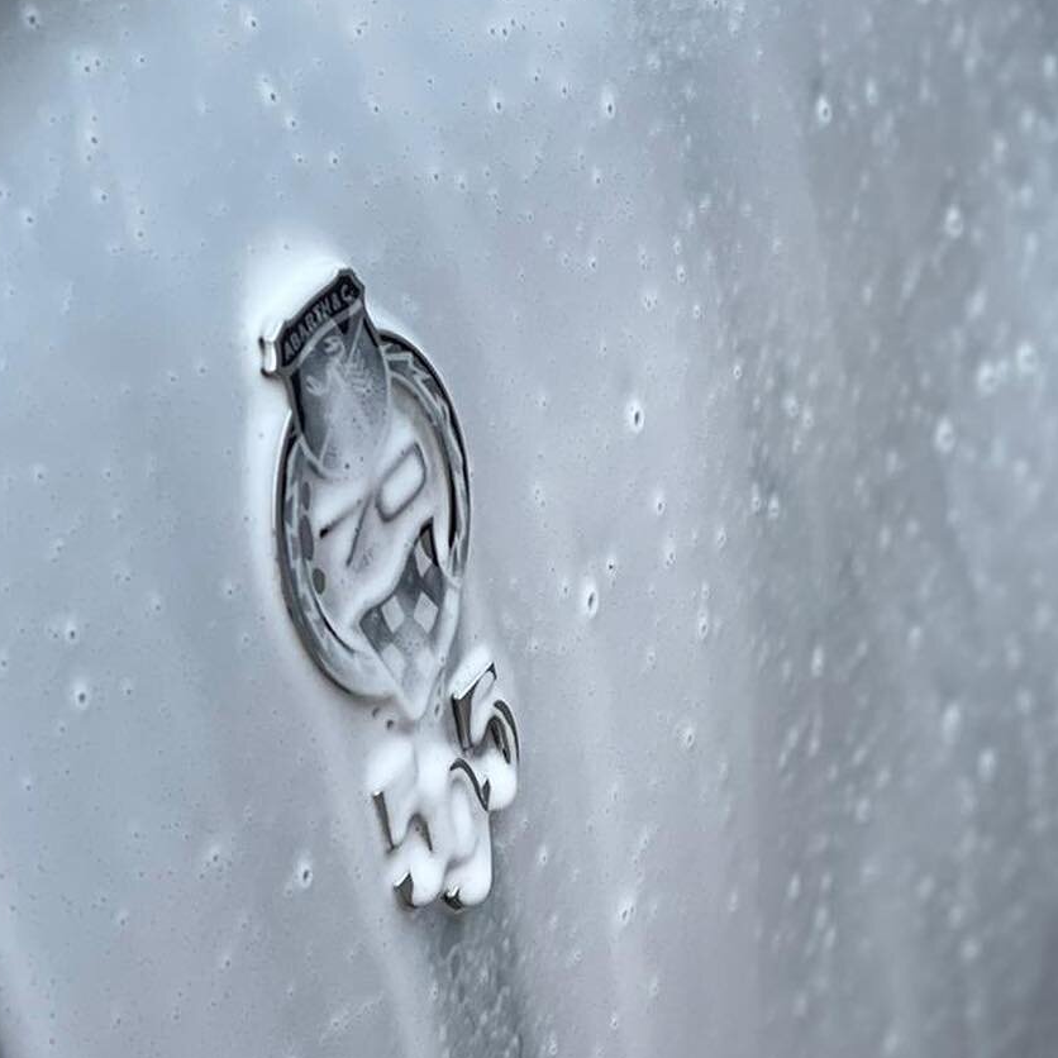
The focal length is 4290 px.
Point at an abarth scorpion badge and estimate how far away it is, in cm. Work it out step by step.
Location: (391, 582)
Edge pixels: (327, 286), (463, 905)
Span in the image = √((463 − 327)² + (905 − 286)²) = 634 px
Physical span ≈ 10.9 cm
Depth = focal length × physical span ÷ span in the image = 4290 × 10.9 ÷ 634 = 73.8 cm
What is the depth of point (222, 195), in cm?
72.1
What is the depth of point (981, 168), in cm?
85.5
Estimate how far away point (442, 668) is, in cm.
74.5
